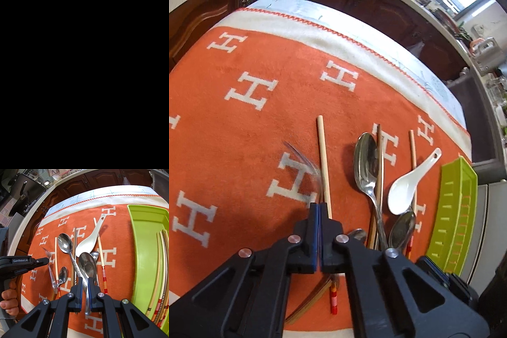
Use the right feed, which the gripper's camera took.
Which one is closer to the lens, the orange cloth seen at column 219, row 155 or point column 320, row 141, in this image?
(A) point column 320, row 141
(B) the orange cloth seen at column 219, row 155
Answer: B
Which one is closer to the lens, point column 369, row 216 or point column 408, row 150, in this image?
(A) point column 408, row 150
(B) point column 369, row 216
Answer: B
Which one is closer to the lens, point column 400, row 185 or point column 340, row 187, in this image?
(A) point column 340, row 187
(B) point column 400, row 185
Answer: A
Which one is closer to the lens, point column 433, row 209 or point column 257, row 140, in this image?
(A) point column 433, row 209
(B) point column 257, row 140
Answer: B
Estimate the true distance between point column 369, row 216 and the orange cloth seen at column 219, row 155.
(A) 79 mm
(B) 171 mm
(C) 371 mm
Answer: B
